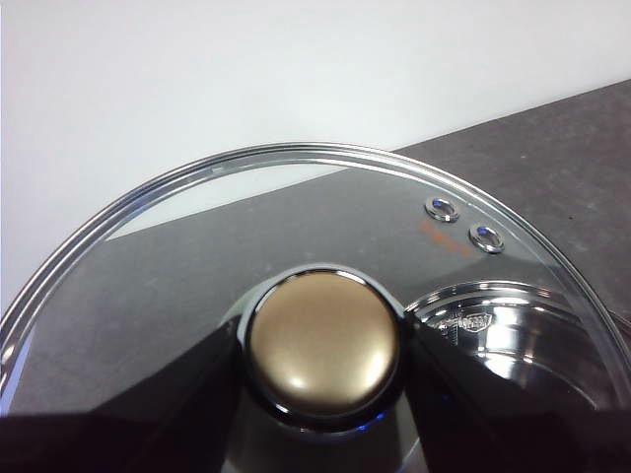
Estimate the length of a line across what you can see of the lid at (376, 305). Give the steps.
Physical span: about 22.7 cm
Edge pixels: (8, 309), (602, 304)
Apparent span = sqrt((602 - 8)^2 + (309 - 304)^2) = 594 px
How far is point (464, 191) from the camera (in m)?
0.199
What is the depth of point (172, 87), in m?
0.696
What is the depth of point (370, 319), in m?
0.109
